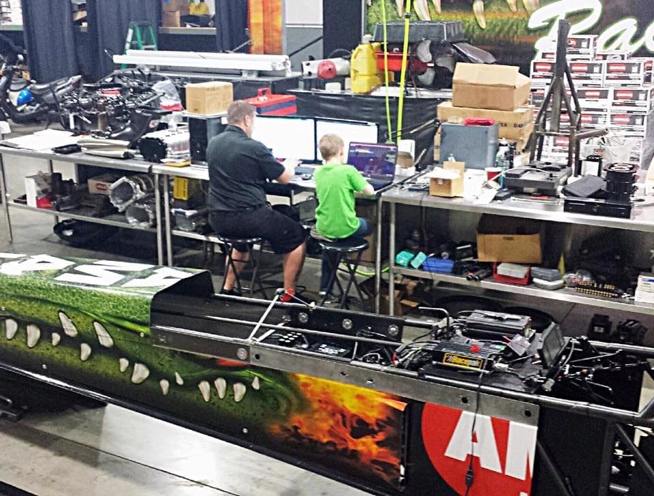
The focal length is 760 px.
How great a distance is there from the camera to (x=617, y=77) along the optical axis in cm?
552

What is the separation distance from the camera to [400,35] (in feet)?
19.5

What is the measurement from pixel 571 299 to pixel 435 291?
109 cm

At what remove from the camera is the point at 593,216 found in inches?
150

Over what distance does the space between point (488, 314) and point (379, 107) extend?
386 centimetres

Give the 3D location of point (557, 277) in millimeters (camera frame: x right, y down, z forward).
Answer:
(1210, 155, 4004)

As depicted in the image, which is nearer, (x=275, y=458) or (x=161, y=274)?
(x=275, y=458)

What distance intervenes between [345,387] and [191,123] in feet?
10.3

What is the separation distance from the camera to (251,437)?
2.50 m

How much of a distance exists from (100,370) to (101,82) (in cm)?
472

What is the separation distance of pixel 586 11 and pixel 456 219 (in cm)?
333

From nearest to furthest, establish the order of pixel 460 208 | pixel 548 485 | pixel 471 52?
1. pixel 548 485
2. pixel 460 208
3. pixel 471 52

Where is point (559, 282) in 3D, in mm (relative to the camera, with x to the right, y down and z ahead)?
(1217, 180, 3994)

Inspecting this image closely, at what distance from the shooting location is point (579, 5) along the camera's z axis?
707 centimetres

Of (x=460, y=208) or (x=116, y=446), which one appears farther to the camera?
(x=460, y=208)

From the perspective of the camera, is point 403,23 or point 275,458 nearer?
point 275,458

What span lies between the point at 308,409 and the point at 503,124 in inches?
120

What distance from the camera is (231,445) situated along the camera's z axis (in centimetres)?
321

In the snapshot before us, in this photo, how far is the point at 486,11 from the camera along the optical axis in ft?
24.4

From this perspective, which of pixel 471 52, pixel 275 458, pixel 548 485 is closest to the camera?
pixel 548 485

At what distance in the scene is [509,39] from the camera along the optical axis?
7.39m

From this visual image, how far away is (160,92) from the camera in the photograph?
670cm

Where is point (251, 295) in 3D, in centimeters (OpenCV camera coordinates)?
(-47, 29, 468)
